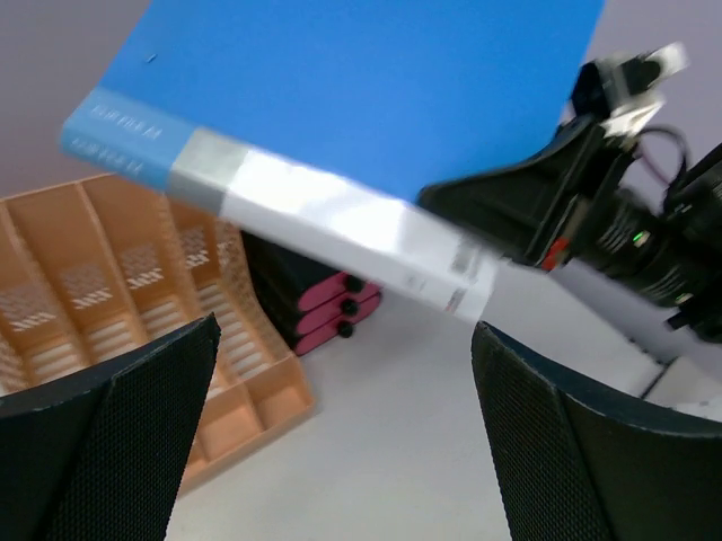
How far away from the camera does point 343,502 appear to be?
594 millimetres

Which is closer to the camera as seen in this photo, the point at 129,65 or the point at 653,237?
the point at 653,237

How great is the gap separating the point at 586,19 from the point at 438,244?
184 millimetres

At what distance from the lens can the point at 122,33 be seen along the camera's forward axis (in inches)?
21.13

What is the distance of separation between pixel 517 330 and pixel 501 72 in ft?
2.042

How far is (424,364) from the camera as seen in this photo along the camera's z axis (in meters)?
0.760

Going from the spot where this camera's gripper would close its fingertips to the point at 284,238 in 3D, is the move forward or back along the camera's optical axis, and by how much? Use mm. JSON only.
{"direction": "forward", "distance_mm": 151}

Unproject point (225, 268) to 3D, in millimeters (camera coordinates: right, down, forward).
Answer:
(-230, -8, 756)

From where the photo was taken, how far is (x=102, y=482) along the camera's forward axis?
0.277 feet

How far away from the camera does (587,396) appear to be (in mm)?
83

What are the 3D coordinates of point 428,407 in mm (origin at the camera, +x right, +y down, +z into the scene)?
(110, 215, 707)

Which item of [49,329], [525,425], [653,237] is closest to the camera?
[525,425]

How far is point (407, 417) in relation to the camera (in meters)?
0.690

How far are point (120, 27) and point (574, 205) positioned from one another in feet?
1.836

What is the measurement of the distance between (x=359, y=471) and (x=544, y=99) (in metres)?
0.532

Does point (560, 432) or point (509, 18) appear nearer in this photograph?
point (560, 432)

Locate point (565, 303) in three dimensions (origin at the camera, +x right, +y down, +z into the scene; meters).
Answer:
(0.423, 0.063, 0.901)

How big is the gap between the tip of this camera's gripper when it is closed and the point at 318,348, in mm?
613

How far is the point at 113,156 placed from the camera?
29.9 cm

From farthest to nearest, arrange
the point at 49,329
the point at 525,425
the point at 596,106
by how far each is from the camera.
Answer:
the point at 49,329
the point at 596,106
the point at 525,425

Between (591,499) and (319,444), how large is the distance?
2.027 ft

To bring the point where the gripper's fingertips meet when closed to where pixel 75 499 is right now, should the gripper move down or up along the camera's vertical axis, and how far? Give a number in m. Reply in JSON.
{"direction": "down", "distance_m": 0.022}

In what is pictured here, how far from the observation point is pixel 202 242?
0.734m

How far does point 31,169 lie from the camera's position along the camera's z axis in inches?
22.46

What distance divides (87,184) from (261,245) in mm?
230

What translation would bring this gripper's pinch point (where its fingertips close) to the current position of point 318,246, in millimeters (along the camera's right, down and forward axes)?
(-21, -36, 146)

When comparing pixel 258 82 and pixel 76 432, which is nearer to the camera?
pixel 76 432
